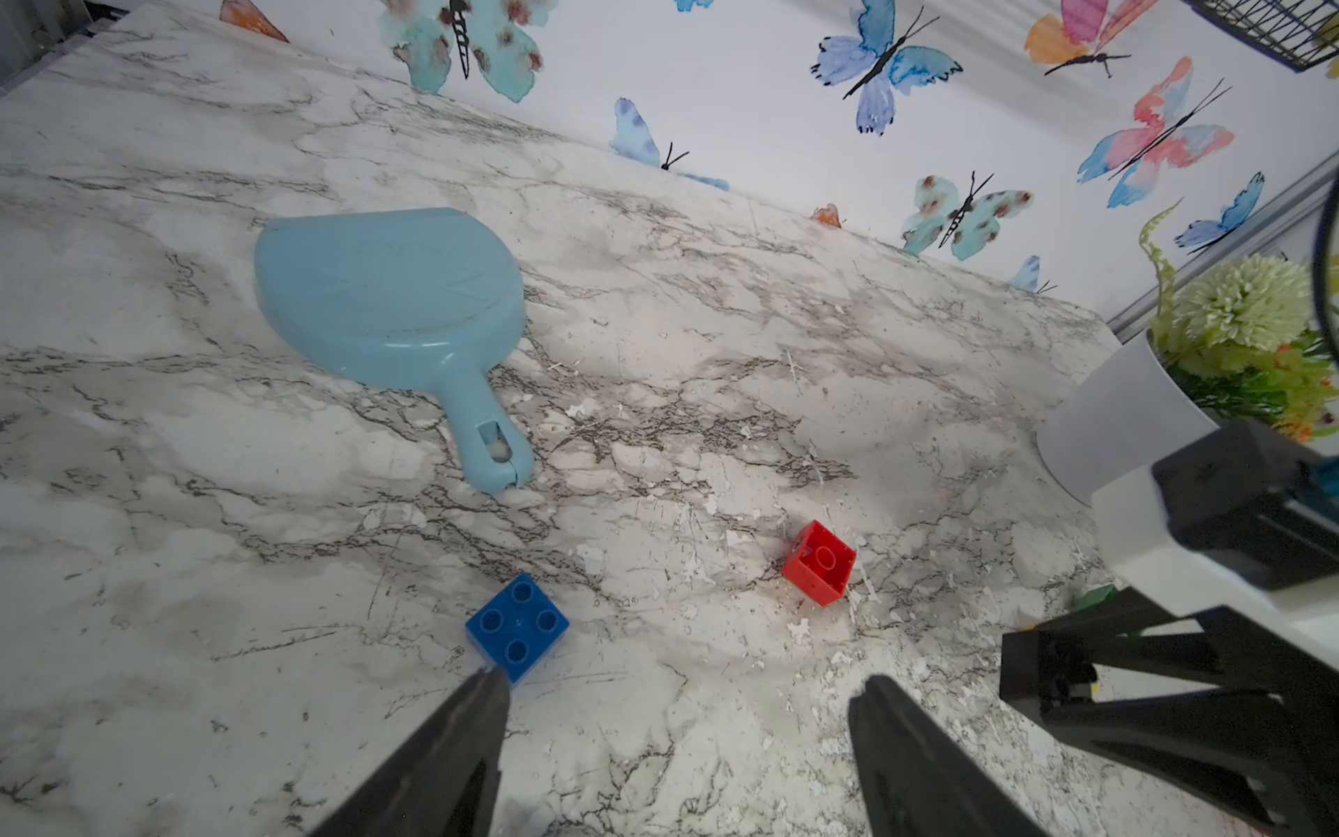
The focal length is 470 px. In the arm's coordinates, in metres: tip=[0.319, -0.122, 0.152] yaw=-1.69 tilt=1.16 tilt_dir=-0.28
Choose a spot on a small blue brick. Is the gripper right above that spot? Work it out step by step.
Small blue brick: at (518, 626)
Where the gripper would land: (559, 756)
Error right in the picture ≈ -0.027 m
Error up in the picture ≈ 0.041 m
Picture right, in the arm's axes = (cos(yaw), sin(yaw)) = (cos(-1.69), sin(-1.69)) = (-0.119, -0.993)
Picture up, in the arm's axes = (-sin(yaw), cos(yaw)) = (0.993, -0.119)
Move = error right × picture right + error up × picture up = -0.027 × (-0.119, -0.993) + 0.041 × (0.993, -0.119) = (0.044, 0.022) m
New position = tip + move = (0.319, -0.122) + (0.044, 0.022) = (0.363, -0.100) m
Distance to move = √(0.044² + 0.022²) = 0.049 m
Lined up (within 0.02 m)? 0.049 ≥ 0.02, so no
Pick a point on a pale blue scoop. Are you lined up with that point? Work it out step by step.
Pale blue scoop: at (392, 294)
Where the gripper would land: (559, 756)
Error right in the picture ≈ -0.127 m
Error up in the picture ≈ 0.194 m
Picture right, in the arm's axes = (cos(yaw), sin(yaw)) = (cos(-1.69), sin(-1.69)) = (-0.119, -0.993)
Picture up, in the arm's axes = (-sin(yaw), cos(yaw)) = (0.993, -0.119)
Move = error right × picture right + error up × picture up = -0.127 × (-0.119, -0.993) + 0.194 × (0.993, -0.119) = (0.208, 0.103) m
New position = tip + move = (0.319, -0.122) + (0.208, 0.103) = (0.527, -0.019) m
Distance to move = √(0.208² + 0.103²) = 0.232 m
Lined up (within 0.02 m)? 0.232 ≥ 0.02, so no
